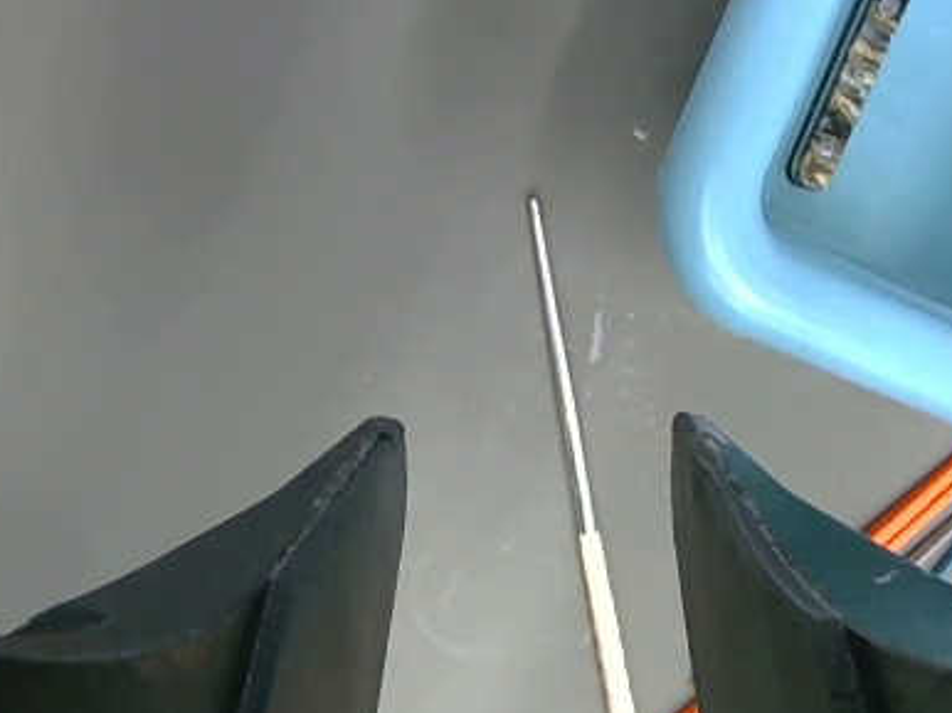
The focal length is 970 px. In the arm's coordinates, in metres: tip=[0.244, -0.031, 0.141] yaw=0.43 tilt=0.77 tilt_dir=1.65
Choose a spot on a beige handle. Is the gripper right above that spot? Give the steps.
Beige handle: pixel (595, 571)
Where the gripper would land: (397, 315)
Error right in the picture: about 0.060 m
Error up in the picture: about -0.085 m
Picture right, in the arm's axes = (cos(yaw), sin(yaw)) = (cos(0.43), sin(0.43)) = (0.909, 0.417)
Picture up, in the arm's axes = (-sin(yaw), cos(yaw)) = (-0.417, 0.909)
Move = error right * picture right + error up * picture up = 0.060 * (0.909, 0.417) + (-0.085) * (-0.417, 0.909) = (0.090, -0.052) m
Target = tip + move = (0.244, -0.031) + (0.090, -0.052) = (0.334, -0.083) m
Distance to move = sqrt(0.090^2 + (-0.052)^2) = 0.104 m
Lined up (within 0.02 m)? 0.104 >= 0.02, so no
